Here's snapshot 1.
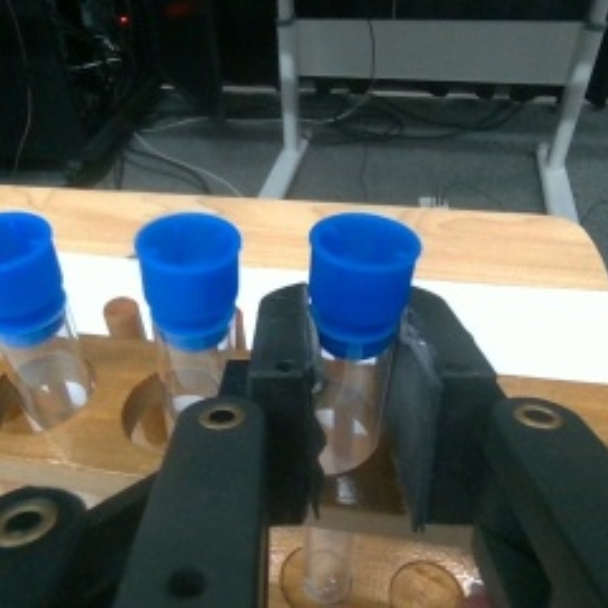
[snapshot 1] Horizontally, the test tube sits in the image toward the left.
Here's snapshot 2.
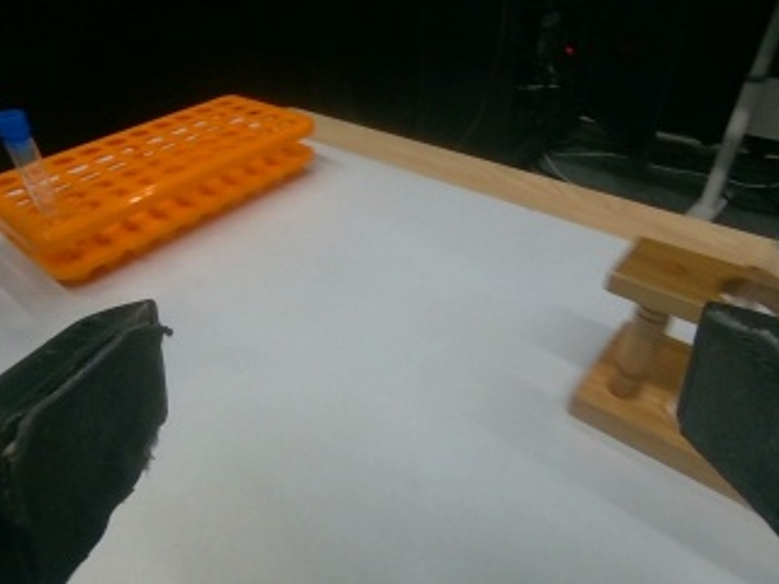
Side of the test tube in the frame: left.
